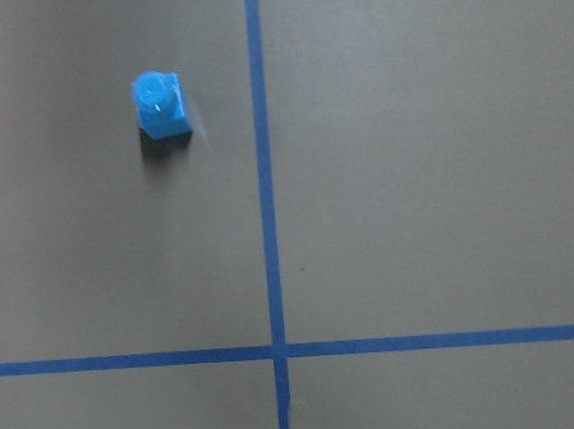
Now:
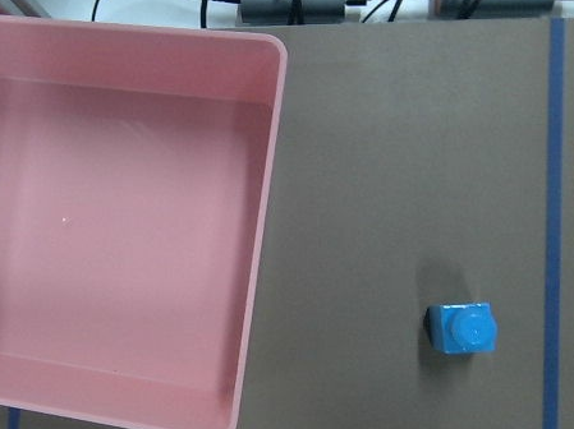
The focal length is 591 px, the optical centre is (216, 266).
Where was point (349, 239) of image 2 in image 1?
[64, 45]
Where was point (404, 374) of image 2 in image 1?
[128, 169]
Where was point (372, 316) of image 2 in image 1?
[93, 117]
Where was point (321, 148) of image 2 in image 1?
out of view
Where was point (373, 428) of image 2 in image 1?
[105, 226]
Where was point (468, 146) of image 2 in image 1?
out of view
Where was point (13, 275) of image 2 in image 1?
out of view
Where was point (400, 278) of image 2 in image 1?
[115, 76]
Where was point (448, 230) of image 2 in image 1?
[155, 22]
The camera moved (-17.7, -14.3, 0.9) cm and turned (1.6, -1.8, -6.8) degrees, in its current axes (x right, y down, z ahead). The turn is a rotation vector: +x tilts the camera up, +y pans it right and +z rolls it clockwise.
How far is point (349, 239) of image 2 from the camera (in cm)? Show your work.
In image 1: (64, 45)
Lens distortion: small
With the camera's turn undone = (64, 45) rotated by (-1.6, 1.8, 6.8) degrees = (111, 50)
Parallax in x = 111 - 349 = -238 px
Pixels from centre = 111 - 216 = -105 px
Depth = (focal length · move right - pixels from centre · move ahead) / parallax = (591 · (-17.7) - (-105) · 0.9) / (-238) = (-10460.7 - (-94.5)) / (-238) = -10366.2 / (-238) = 43.6 cm
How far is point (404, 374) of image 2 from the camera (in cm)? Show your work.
In image 1: (128, 169)
Lens distortion: small
With the camera's turn undone = (128, 169) rotated by (-1.6, 1.8, 6.8) degrees = (158, 178)
Parallax in x = 158 - 404 = -246 px
Pixels from centre = 158 - 216 = -58 px
Depth = (focal length · move right - pixels from centre · move ahead) / parallax = (591 · (-17.7) - (-58) · 0.9) / (-246) = (-10460.7 - (-52.2)) / (-246) = -10408.5 / (-246) = 42.3 cm
